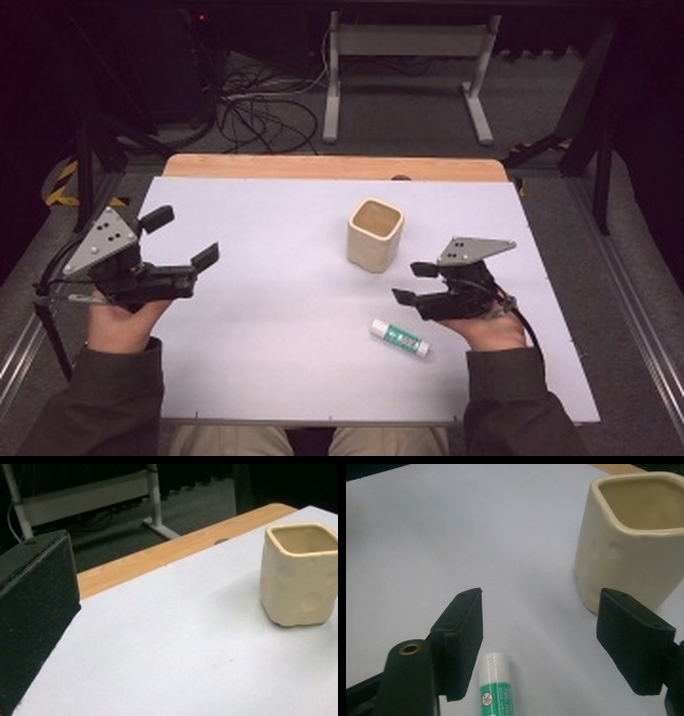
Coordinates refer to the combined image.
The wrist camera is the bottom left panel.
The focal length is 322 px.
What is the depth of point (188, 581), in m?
0.495
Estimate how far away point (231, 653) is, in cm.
37.0
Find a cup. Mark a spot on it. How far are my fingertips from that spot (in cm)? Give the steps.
Where the fingertips would meet: at (219, 543), depth: about 10.8 cm
Cup: at (303, 573), depth: about 35.4 cm
Forward = object depth - fingertip depth = 35.4 - 10.8 = 24.6 cm
Right of the fingertips: about 10.4 cm
Down from the fingertips: about 2.3 cm
Total distance = sqrt(forward^2 + right^2 + down^2) = sqrt(24.6^2 + 10.4^2 + 2.3^2) = 26.8 cm
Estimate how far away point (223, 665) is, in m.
0.355
